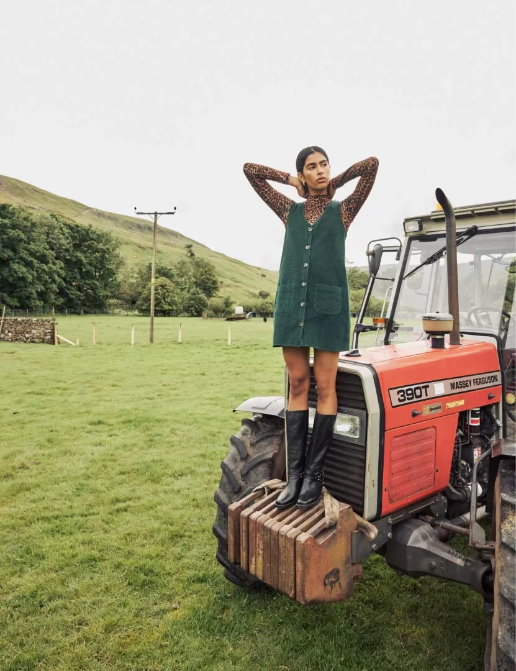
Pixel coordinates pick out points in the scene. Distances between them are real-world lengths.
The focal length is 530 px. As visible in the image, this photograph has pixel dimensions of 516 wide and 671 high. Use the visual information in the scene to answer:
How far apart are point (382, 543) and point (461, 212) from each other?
98.3 inches

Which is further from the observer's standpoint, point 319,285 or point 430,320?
point 430,320

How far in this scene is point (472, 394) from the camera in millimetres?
3361

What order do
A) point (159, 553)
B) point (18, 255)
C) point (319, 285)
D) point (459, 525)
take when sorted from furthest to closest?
point (18, 255) > point (159, 553) > point (459, 525) > point (319, 285)

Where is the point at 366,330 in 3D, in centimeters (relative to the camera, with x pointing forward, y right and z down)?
(457, 94, -5)

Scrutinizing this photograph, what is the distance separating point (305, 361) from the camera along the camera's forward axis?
114 inches

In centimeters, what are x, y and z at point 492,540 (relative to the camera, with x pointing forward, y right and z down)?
(317, 141, 123)

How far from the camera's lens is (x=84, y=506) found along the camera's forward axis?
532 centimetres

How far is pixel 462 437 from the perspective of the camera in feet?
11.3

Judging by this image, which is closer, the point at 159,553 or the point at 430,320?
the point at 430,320

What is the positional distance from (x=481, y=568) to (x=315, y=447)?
112 centimetres

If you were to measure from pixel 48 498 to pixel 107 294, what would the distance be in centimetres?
5210

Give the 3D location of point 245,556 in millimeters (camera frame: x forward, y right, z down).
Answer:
(2904, -68, 1216)

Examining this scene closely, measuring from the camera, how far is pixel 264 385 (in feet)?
42.3

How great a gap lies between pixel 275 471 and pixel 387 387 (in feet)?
3.33

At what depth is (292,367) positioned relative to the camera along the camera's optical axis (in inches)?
114

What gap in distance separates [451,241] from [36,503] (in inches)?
183

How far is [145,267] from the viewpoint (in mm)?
64312

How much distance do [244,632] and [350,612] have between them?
0.73 metres

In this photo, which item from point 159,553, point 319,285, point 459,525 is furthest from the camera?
point 159,553

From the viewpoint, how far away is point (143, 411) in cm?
965

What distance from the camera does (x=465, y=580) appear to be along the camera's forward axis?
2889 millimetres
